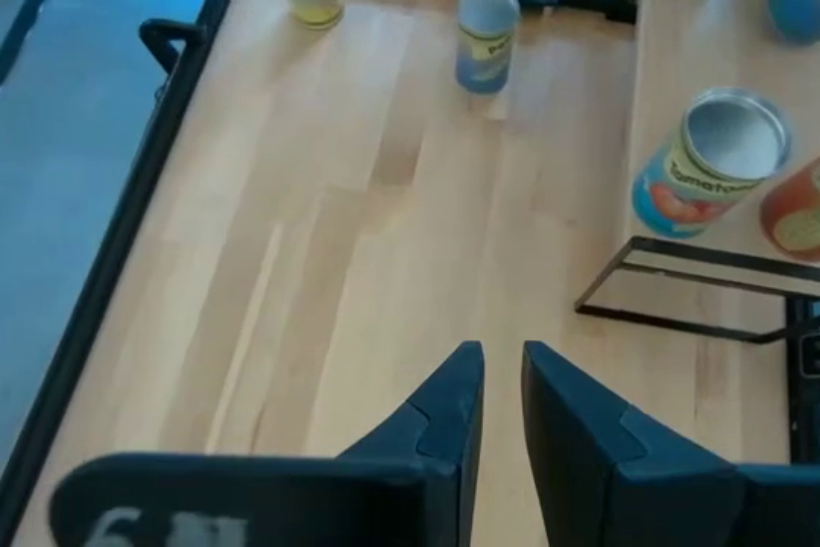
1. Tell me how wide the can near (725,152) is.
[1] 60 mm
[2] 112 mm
[1] 60 mm
